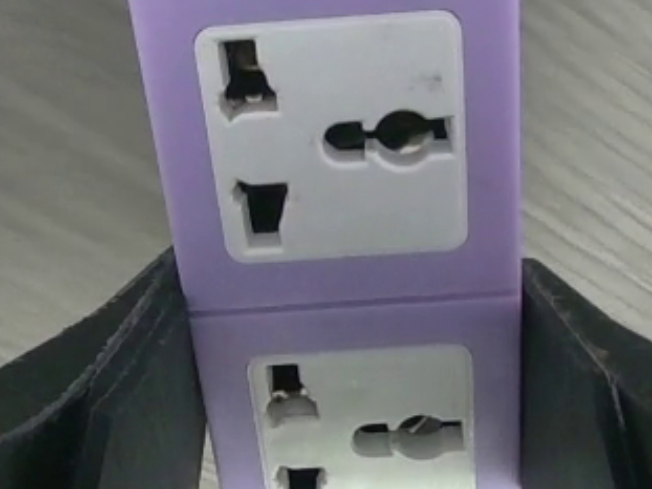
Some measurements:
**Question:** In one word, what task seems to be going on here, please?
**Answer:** Grasping

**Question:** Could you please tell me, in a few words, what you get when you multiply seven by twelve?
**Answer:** Eighty-four

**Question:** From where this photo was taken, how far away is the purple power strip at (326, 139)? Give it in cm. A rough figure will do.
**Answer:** Roughly 11 centimetres.

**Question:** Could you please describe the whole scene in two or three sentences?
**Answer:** A purple power strip with white socket panels sits between two dark gripper fingers. One socket panel is fully visible, and another is partly cut off at the bottom of the view. Behind it is a greyish surface with a streaky, wood-like grain.

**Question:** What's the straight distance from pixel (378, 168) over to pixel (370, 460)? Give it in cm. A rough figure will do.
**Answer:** Best guess: 5 centimetres.

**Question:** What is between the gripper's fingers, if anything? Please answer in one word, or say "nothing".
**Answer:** Strip

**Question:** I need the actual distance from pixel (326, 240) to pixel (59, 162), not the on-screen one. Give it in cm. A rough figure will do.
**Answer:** Best guess: 6 centimetres.

